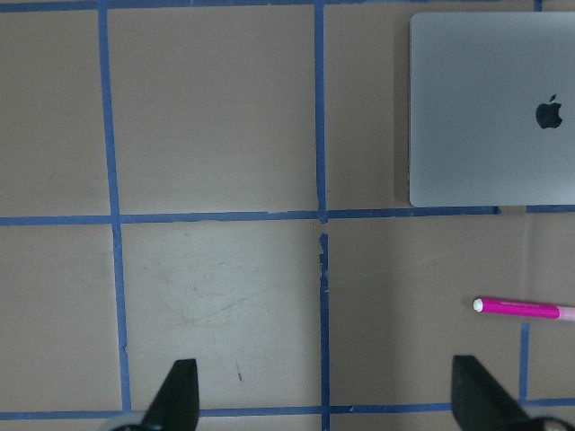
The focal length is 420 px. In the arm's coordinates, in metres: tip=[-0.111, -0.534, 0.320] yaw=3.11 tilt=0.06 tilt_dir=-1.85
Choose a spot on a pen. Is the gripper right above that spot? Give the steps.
Pen: pixel (494, 305)
Going straight down, the gripper lands at: (298, 251)
Error right in the picture ≈ 0.227 m
Error up in the picture ≈ -0.069 m
Picture right, in the arm's axes = (cos(yaw), sin(yaw)) = (cos(3.11), sin(3.11)) = (-1.000, 0.032)
Picture up, in the arm's axes = (-sin(yaw), cos(yaw)) = (-0.032, -1.000)
Move = error right * picture right + error up * picture up = 0.227 * (-1.000, 0.032) + (-0.069) * (-0.032, -1.000) = (-0.225, 0.076) m
New position = tip + move = (-0.111, -0.534) + (-0.225, 0.076) = (-0.336, -0.458) m
Distance to move = sqrt((-0.225)^2 + 0.076^2) = 0.237 m
Lined up (within 0.02 m)? 0.237 >= 0.02, so no
